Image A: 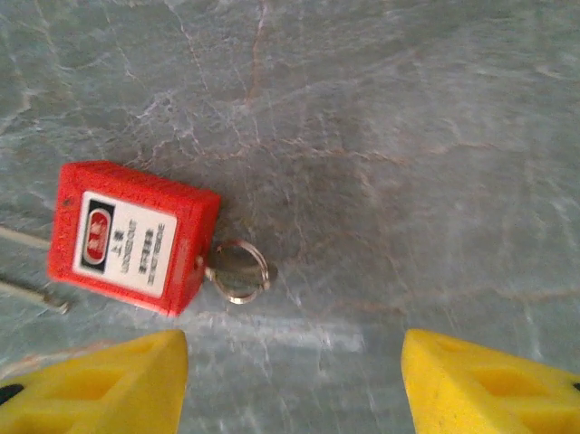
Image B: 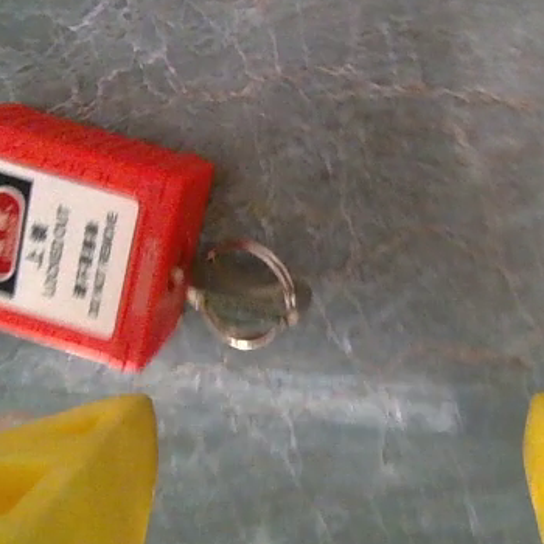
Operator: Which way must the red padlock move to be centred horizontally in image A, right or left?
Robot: right
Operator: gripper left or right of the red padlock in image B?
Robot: right
